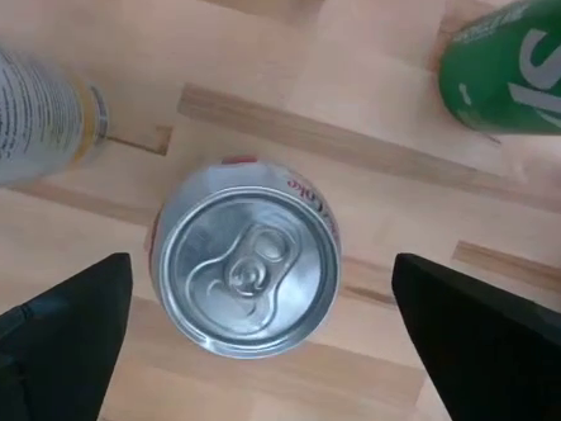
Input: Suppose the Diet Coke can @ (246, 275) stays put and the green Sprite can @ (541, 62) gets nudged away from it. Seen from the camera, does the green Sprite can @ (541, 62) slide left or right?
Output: right
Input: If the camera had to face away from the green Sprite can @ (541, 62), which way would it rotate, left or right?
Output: left
